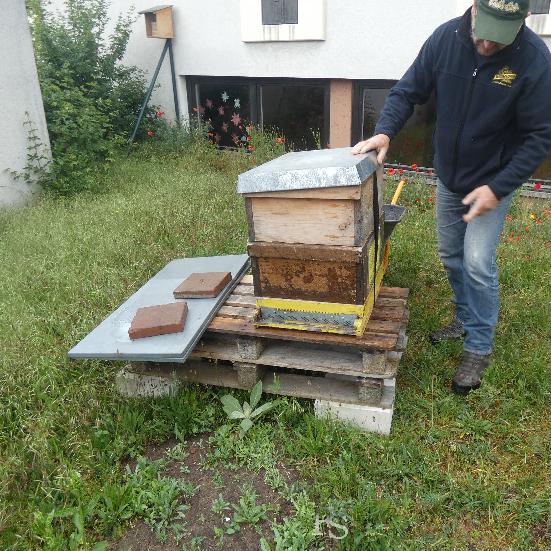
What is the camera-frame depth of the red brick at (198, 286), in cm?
304.1
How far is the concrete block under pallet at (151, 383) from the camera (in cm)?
279.5
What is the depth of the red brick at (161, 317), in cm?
264.3
